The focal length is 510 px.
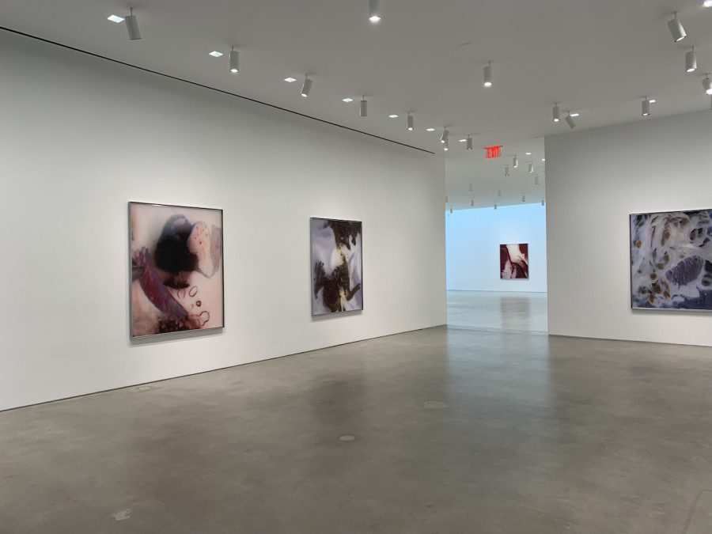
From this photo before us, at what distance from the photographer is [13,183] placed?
245 inches

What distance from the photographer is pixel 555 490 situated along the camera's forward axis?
374 centimetres

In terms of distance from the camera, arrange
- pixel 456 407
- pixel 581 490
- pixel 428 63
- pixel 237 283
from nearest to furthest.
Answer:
pixel 581 490 < pixel 456 407 < pixel 428 63 < pixel 237 283

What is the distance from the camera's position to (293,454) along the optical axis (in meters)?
4.57

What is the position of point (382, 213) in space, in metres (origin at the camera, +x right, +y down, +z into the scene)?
(0.62, -1.24, 11.97)

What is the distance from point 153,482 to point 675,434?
15.5 feet

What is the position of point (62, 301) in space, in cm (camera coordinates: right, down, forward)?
(-375, 45, 658)

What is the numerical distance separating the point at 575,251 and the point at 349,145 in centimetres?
549

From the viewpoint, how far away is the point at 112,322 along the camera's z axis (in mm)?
7059

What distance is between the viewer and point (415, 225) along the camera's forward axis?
42.8 feet

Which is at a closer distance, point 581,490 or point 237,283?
point 581,490

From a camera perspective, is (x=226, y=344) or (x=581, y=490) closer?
(x=581, y=490)

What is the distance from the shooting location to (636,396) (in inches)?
248

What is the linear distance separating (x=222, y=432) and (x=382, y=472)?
1.91 metres

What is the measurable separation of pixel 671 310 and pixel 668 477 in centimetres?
736

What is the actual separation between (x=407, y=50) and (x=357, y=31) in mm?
867

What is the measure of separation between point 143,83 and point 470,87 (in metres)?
5.03

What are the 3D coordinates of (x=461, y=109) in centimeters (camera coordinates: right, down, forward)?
(196, -291, 951)

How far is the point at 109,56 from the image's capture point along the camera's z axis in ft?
22.5

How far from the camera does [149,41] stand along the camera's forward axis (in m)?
6.41

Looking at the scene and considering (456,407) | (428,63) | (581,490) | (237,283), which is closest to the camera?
(581,490)

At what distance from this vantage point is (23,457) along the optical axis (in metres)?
4.61
